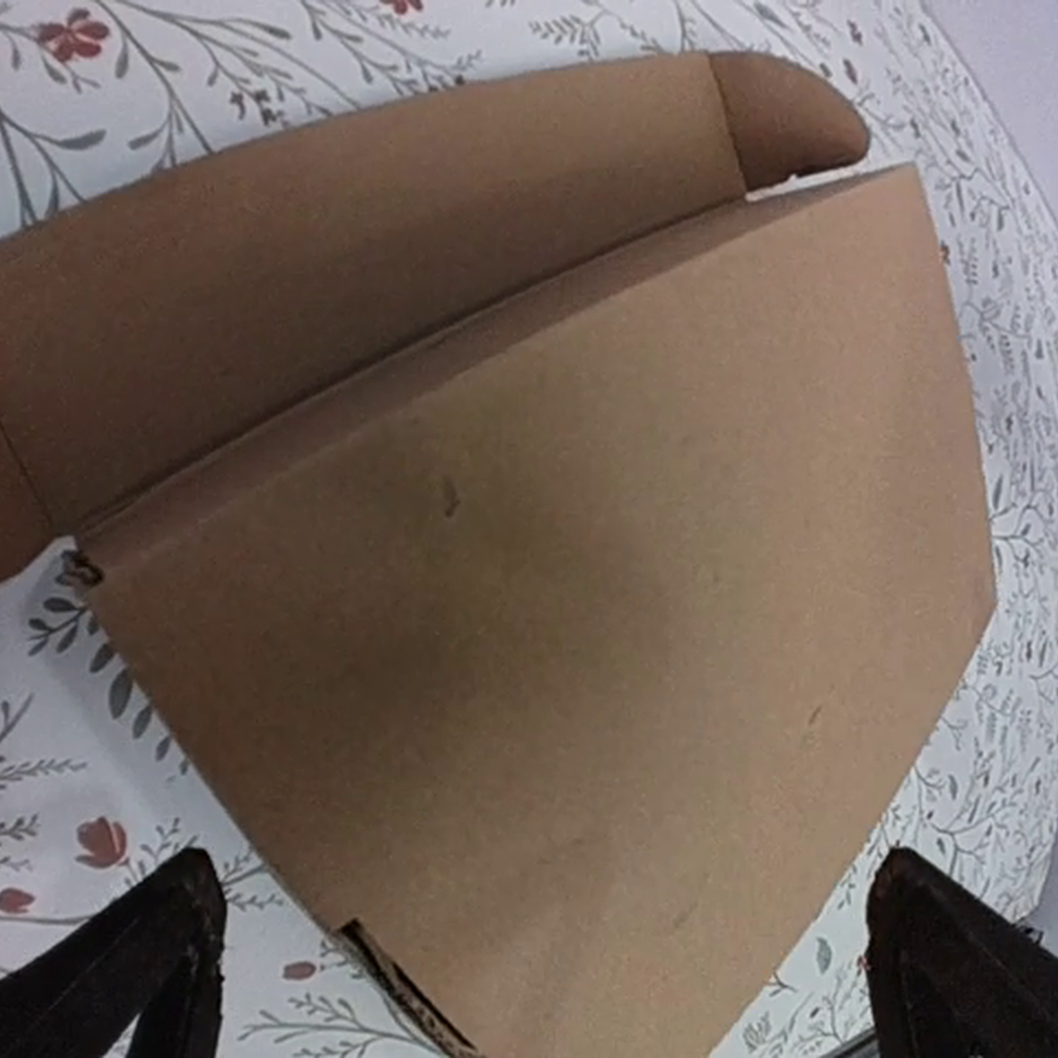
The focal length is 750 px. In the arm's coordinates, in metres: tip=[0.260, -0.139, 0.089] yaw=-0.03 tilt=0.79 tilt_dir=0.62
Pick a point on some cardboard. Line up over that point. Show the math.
Cardboard: pixel (554, 611)
Spot straight below the gripper: (461, 855)
Offset right in the image ~ 0.017 m
Offset up in the image ~ 0.038 m
Image right, in the arm's axes = (cos(yaw), sin(yaw)) = (cos(-0.03), sin(-0.03)) = (1.000, -0.030)
Image up, in the arm's axes = (-sin(yaw), cos(yaw)) = (0.030, 1.000)
Move = offset right * image right + offset up * image up = 0.017 * (1.000, -0.030) + 0.038 * (0.030, 1.000) = (0.018, 0.037) m
New position = tip + move = (0.260, -0.139) + (0.018, 0.037) = (0.278, -0.102) m
Distance to move = sqrt(0.018**2 + 0.037**2) = 0.041 m
Lined up already (within 0.02 m)? 0.041 >= 0.02, so no
